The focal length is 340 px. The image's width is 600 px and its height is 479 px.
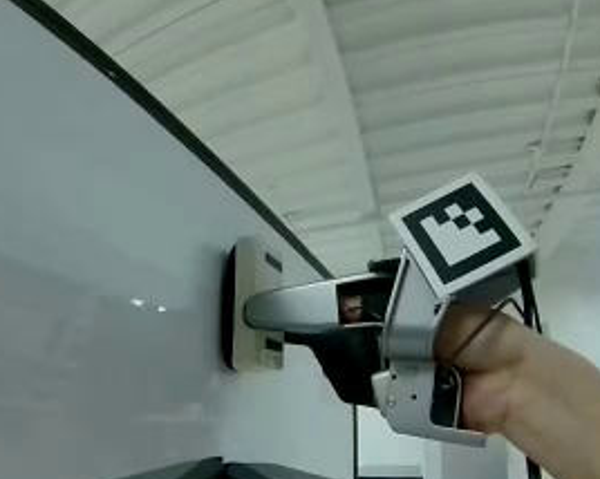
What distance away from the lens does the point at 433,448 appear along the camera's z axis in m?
2.426

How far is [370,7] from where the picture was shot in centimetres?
134.4

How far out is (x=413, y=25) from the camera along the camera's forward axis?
55.90 inches

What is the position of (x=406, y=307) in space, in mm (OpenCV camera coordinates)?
(65, 40, 204)

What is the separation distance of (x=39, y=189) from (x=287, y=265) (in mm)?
334

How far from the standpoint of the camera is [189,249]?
0.276 m

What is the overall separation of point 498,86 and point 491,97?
78 millimetres

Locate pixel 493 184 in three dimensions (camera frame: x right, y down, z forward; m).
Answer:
(1.439, -0.423, 2.450)

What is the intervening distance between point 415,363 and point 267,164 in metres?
2.089

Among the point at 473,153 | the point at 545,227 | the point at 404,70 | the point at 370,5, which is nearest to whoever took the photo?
the point at 370,5

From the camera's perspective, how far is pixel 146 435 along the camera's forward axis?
18.2 centimetres

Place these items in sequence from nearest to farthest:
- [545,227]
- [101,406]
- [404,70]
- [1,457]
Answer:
[1,457] → [101,406] → [404,70] → [545,227]

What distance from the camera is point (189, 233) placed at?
281 mm

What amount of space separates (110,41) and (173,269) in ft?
5.288

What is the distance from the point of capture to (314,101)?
5.844 feet

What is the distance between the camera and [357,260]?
3.471 m

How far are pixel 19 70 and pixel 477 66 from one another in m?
1.944

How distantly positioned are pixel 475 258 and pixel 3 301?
0.259m

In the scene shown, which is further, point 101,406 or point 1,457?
point 101,406

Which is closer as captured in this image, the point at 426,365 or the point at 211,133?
the point at 426,365

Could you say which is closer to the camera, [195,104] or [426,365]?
[426,365]

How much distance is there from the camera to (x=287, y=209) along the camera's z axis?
8.741 ft

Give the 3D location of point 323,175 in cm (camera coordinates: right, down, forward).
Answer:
(16.3, -43.1, 232.3)
